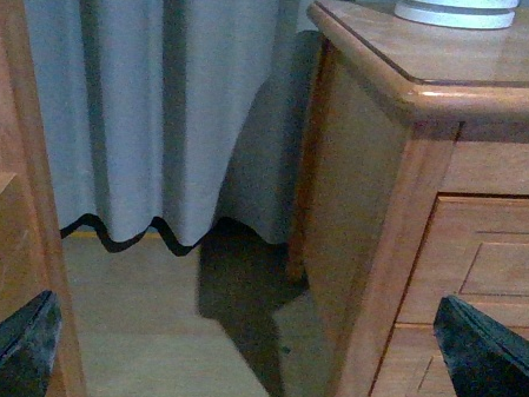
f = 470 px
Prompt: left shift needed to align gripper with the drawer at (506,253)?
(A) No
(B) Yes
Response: A

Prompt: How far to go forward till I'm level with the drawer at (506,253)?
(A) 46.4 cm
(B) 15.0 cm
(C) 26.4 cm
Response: C

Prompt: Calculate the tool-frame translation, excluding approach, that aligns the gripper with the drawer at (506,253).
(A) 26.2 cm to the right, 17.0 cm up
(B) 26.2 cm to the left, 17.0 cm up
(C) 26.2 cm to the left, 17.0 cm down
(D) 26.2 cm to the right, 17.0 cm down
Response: D

